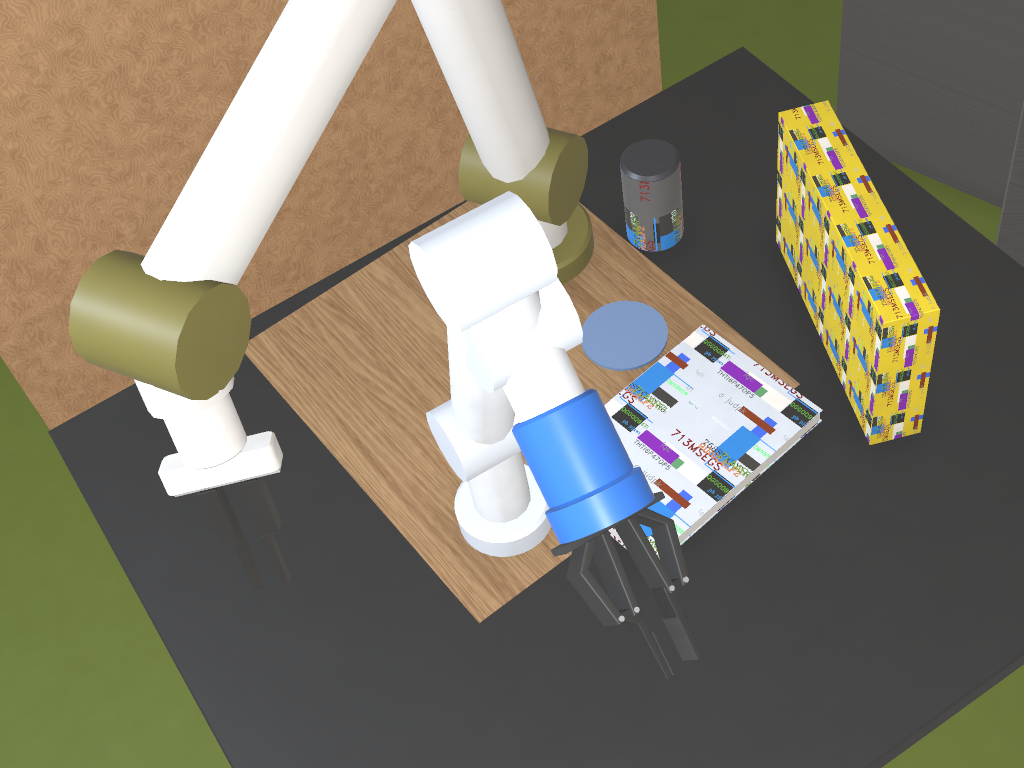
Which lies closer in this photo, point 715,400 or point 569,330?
point 569,330

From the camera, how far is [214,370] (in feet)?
3.90

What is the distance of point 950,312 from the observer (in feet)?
5.08

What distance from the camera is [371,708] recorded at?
4.451 ft

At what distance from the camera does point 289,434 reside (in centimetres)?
156.7

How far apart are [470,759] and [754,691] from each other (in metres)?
0.27

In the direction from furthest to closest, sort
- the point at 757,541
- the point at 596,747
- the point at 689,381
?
1. the point at 689,381
2. the point at 757,541
3. the point at 596,747

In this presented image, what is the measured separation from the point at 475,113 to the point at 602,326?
0.30m

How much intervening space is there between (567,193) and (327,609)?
0.52 m

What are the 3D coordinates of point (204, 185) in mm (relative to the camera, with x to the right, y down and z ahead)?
(-250, -161, 1163)

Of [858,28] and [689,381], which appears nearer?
[689,381]

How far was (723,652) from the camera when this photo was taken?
4.408ft

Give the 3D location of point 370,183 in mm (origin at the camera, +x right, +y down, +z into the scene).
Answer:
(-191, -271, 1938)

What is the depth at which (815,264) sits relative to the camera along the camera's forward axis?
149.4cm

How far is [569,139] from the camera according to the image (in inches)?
60.14

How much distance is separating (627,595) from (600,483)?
91 millimetres

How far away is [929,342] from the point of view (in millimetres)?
1343
